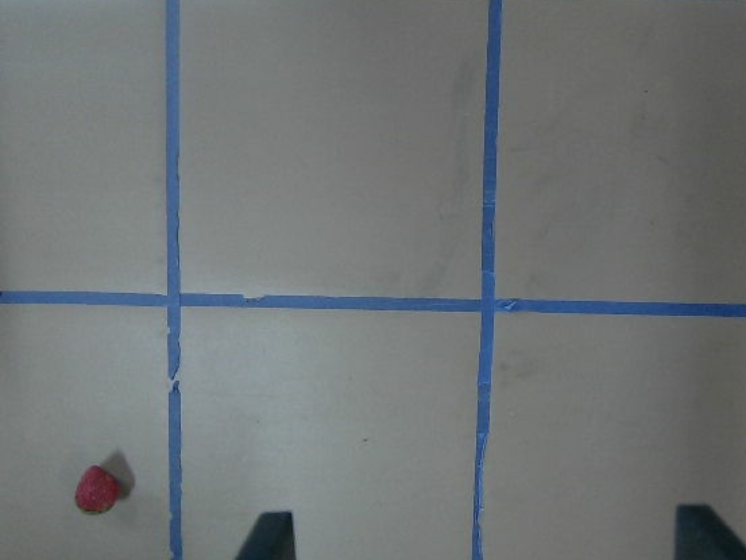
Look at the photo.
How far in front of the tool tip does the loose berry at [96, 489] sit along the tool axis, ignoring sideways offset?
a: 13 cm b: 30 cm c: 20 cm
b
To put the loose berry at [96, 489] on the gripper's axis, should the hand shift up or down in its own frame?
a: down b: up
a
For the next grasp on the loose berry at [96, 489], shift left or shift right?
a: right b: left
b
